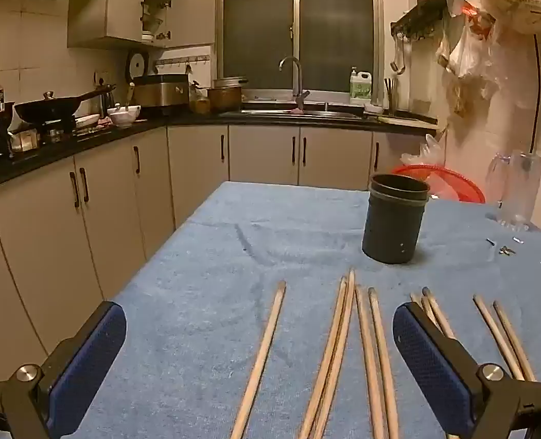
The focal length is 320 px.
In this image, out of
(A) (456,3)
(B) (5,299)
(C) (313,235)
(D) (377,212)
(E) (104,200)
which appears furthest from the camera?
(E) (104,200)

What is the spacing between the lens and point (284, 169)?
5.321 feet

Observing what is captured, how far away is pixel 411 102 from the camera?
5.681ft

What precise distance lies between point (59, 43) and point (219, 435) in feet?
6.15

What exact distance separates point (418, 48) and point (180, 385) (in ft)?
6.40

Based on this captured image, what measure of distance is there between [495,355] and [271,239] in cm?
32.2

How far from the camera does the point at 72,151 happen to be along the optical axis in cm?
91.5

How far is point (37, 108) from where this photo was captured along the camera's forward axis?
0.96 meters

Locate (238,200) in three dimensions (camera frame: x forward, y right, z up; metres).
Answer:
(0.587, -0.059, 0.036)

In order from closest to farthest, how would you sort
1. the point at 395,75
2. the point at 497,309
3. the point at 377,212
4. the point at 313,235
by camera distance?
the point at 497,309
the point at 377,212
the point at 313,235
the point at 395,75

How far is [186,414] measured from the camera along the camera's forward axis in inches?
7.24

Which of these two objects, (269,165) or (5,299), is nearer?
(5,299)

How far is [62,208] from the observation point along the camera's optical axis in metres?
0.90

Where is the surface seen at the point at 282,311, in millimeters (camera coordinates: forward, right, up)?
(299, 12, -90)

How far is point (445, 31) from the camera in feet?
3.58

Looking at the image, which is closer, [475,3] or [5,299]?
[475,3]

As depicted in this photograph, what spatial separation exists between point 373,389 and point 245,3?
232.8cm

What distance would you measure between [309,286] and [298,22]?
6.799ft

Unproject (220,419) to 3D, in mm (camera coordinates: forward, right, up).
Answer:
(183, -33, -137)

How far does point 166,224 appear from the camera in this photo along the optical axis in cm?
175.9

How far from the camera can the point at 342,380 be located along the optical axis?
220 mm

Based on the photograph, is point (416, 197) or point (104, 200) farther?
point (104, 200)

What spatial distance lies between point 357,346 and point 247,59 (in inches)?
84.47
